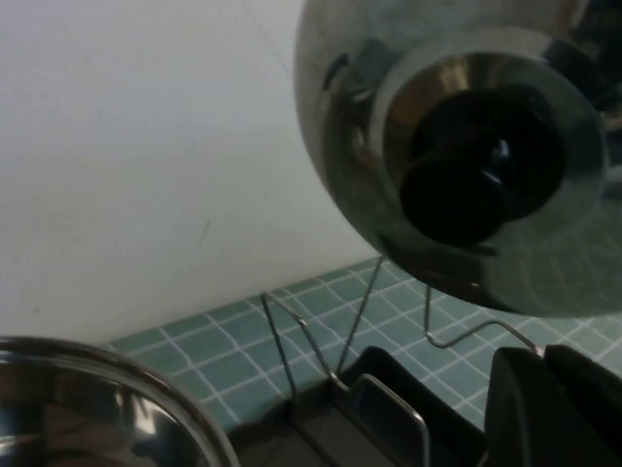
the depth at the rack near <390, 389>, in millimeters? roughly 533 mm
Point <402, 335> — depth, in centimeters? roughly 64.3 cm
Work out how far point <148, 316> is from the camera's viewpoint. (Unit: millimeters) roughly 558 mm
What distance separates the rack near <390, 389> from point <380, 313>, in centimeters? roughly 14.8 cm
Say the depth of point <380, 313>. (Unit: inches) roughly 26.5 in
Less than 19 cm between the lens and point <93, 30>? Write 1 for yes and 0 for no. 0
